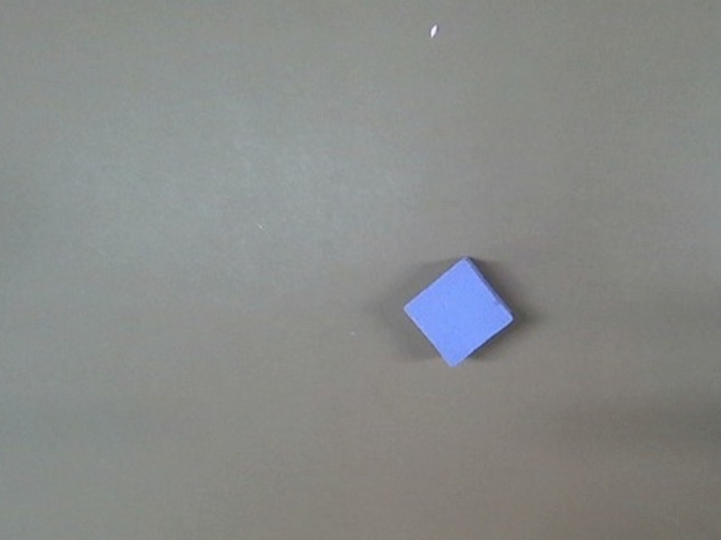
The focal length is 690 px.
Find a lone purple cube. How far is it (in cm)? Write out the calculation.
Location: (460, 311)
Opposite edges: (426, 338), (491, 287)
Size in pixels = √((491 - 426)² + (338 - 287)²) = 83 px
Real size ≈ 6.2 cm
Distance from the camera = focal length × real size / size in pixels = 690 × 6.2 / 83 = 51.5 cm
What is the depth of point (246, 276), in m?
0.57
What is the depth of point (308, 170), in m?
0.56
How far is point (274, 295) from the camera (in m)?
0.58
